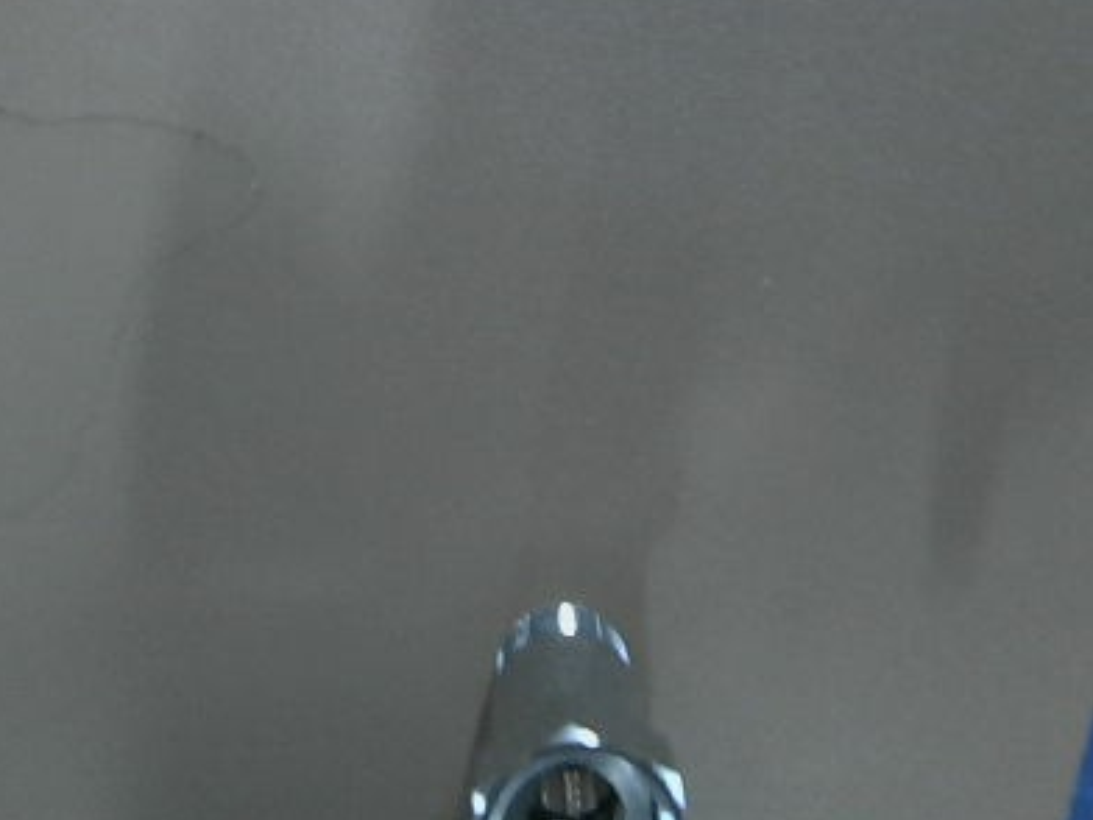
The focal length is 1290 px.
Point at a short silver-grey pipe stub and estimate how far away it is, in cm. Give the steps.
Location: (578, 790)
Edge pixels: (472, 783), (681, 783)
Size in the image = 681 − 472 = 209 px
Real size ≈ 2.5 cm
Distance from the camera = focal length × real size ÷ size in the image = 1290 × 2.5 ÷ 209 = 15.4 cm
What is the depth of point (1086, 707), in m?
0.205
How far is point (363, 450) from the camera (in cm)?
20.2
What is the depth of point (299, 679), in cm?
20.5
